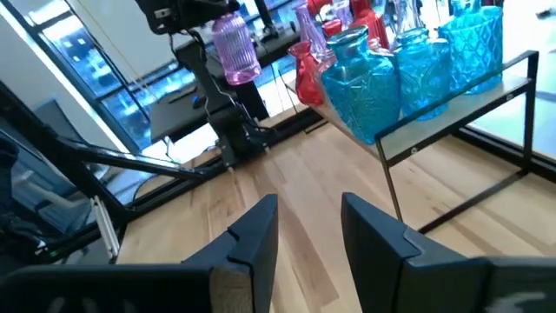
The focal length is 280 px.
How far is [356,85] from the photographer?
302 mm

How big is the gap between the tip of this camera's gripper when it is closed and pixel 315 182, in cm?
46.4

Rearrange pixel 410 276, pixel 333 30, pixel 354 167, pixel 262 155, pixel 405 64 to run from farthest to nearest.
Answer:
1. pixel 262 155
2. pixel 354 167
3. pixel 333 30
4. pixel 405 64
5. pixel 410 276

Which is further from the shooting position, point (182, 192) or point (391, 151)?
point (182, 192)

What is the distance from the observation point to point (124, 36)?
280.1cm

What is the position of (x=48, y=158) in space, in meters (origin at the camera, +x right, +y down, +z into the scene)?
(-0.515, 0.004, 0.611)

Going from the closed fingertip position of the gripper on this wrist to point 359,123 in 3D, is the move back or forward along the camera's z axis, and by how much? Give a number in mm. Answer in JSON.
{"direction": "forward", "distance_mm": 219}

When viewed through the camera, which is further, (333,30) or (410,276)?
(333,30)

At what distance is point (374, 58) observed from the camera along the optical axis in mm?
301

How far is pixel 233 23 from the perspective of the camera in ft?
1.512

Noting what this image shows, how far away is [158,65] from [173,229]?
9.226 ft

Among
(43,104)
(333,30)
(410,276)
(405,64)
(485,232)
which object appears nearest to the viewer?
(410,276)

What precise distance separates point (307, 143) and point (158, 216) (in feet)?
1.364

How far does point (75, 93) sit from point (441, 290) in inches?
151.84

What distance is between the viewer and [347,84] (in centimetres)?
30.4

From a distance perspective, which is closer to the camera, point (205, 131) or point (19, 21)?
point (205, 131)

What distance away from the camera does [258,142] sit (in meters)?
0.748

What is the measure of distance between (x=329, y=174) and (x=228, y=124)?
0.910 feet

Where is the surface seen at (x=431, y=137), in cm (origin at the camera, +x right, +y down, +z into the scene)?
(16.6, -2.2, 31.6)

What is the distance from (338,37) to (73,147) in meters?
0.622

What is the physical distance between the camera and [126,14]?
8.844 feet

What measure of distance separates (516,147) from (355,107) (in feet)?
0.935

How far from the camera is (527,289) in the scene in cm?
3.6

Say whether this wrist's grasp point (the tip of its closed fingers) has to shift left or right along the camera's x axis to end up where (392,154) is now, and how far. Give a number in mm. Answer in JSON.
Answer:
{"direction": "right", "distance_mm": 112}

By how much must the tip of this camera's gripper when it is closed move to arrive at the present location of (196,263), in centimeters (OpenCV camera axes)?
(-2.8, 0.3, -5.1)

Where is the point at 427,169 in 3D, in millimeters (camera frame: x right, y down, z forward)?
(245, 22, 476)

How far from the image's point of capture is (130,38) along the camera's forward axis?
2815 millimetres
